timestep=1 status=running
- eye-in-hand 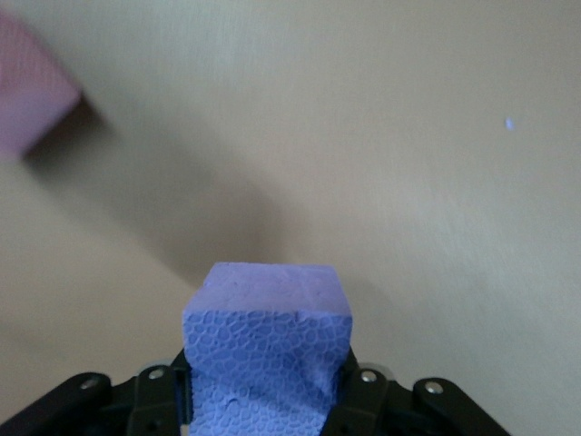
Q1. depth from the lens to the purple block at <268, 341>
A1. 122 millimetres

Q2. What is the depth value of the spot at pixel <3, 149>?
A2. 208 millimetres

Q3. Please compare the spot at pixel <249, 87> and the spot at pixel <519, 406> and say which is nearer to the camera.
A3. the spot at pixel <249, 87>

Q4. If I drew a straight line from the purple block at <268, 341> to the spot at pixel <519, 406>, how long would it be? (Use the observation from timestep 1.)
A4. 232 millimetres

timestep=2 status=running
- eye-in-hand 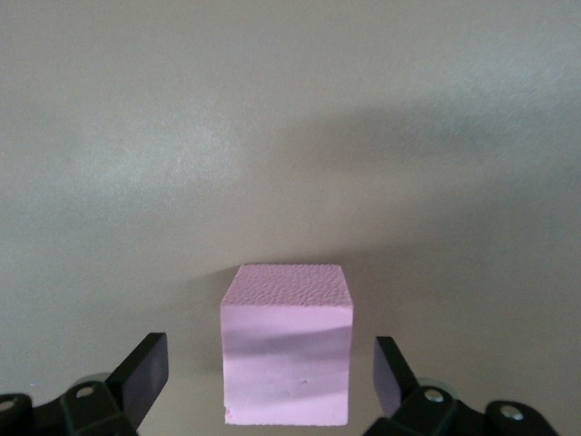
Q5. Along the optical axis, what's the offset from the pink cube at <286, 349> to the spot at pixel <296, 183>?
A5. 45 millimetres

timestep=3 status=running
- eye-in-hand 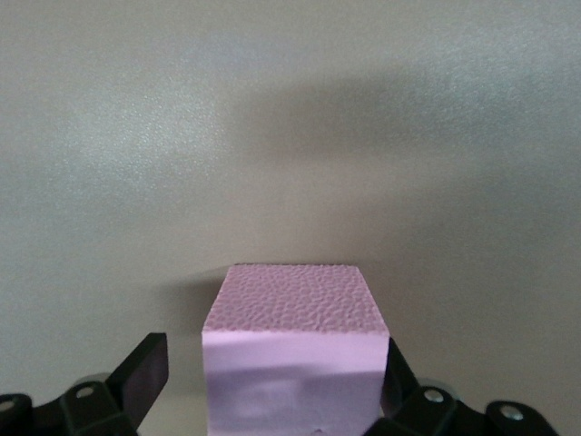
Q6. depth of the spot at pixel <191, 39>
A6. 145 millimetres

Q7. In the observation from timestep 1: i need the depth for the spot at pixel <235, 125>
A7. 219 millimetres

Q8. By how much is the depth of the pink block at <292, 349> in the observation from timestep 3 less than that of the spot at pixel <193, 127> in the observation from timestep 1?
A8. 108 millimetres

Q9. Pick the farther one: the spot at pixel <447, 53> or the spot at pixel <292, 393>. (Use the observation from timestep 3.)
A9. the spot at pixel <447, 53>

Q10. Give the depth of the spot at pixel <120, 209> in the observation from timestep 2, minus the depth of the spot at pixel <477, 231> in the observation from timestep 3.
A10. 47 millimetres

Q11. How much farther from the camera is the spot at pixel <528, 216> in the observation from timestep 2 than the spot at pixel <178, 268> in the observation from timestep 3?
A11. 35 millimetres

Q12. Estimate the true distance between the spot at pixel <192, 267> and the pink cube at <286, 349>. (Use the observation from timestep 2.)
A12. 88 millimetres

